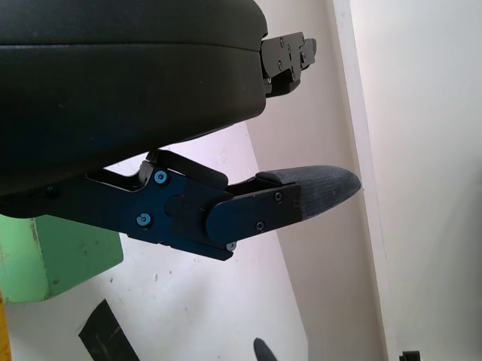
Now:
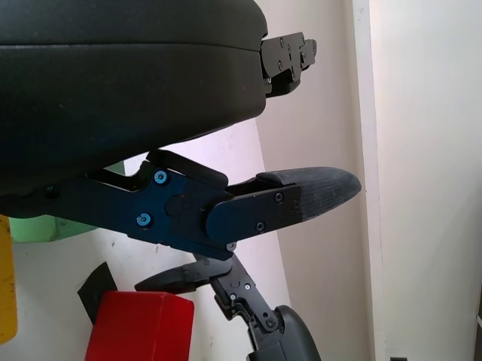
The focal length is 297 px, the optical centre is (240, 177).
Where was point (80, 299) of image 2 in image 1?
[82, 341]
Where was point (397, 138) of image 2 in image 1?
[390, 134]
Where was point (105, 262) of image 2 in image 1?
[104, 300]
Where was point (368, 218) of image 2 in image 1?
[368, 217]
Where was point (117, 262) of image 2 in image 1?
[116, 297]
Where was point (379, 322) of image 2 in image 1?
[388, 318]
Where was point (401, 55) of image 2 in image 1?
[387, 52]
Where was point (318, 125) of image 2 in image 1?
[310, 129]
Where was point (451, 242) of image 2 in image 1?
[453, 233]
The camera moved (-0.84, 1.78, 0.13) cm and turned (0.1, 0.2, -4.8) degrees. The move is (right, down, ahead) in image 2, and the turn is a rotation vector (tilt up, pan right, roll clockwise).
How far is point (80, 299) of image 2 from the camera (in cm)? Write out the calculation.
Same point in image 1: (82, 341)
Lens distortion: small
Without the rotation = (82, 341) rotated by (-0.1, -0.2, 4.8) degrees = (67, 328)
Disparity in y = 328 - 299 = 29 px
Pixels from centre = 328 - 177 = 151 px
Depth = (focal length * move down - pixels from centre * move ahead) / disparity = (297 * 1.78 - 151 * 0.13) / 29 = (528.66 - 19.63) / 29 = 509.03 / 29 = 17.6 cm
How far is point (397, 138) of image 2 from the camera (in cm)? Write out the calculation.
Same point in image 1: (390, 134)
Lens distortion: small
Without the rotation = (390, 134) rotated by (-0.1, -0.2, 4.8) degrees = (392, 147)
Disparity in y = 147 - 138 = 9 px, too small to triangulate
Depth by eye: about 53.3 cm
